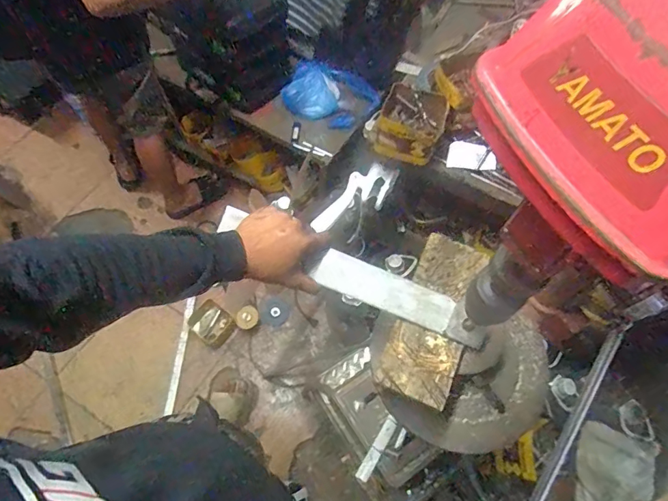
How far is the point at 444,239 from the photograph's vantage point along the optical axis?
64.5 cm

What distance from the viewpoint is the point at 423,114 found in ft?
2.993

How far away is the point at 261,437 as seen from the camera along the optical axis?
140.6cm

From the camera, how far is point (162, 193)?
1.810 metres

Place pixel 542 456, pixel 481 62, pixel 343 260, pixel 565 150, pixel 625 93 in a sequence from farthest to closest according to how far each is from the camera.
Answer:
pixel 542 456, pixel 343 260, pixel 481 62, pixel 565 150, pixel 625 93

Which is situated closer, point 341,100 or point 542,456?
point 542,456

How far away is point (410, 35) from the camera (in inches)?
55.30

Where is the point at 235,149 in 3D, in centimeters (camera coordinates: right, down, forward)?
(-33.3, -34.2, 152.5)

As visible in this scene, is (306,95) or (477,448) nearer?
(477,448)

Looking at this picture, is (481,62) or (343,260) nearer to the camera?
(481,62)

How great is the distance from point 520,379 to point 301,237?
366mm

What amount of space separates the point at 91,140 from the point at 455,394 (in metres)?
1.714

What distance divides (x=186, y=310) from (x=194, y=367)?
0.630 feet

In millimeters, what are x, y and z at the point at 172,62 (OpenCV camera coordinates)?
(-511, -595, 1429)

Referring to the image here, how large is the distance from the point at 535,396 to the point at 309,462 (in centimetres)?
93.4

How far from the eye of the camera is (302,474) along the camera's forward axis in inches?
53.26

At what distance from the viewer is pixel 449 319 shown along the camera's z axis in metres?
0.581

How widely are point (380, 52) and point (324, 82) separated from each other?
221 mm

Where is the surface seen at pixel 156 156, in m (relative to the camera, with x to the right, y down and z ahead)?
(-0.685, -0.363, 1.746)

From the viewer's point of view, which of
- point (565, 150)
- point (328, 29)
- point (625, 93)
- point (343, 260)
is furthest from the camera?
point (328, 29)

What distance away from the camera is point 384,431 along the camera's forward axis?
954 mm

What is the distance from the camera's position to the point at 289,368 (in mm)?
1483

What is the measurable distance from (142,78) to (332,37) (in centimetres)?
67.9
